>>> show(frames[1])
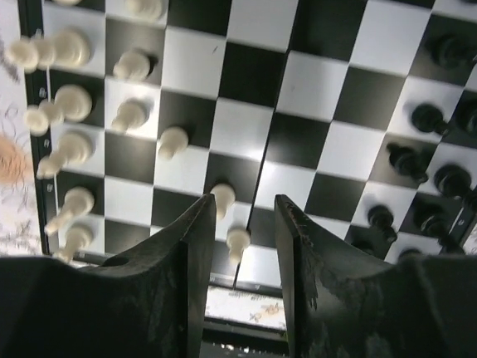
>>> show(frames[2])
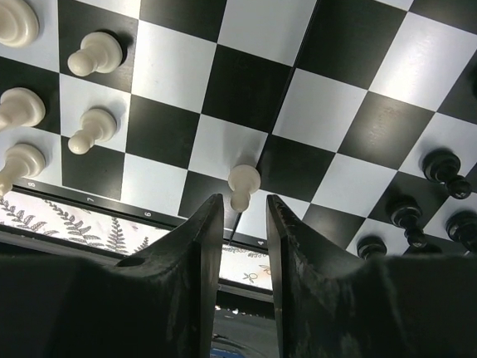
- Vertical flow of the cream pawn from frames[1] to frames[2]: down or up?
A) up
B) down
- A
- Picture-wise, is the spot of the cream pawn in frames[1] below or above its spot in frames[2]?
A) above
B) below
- B
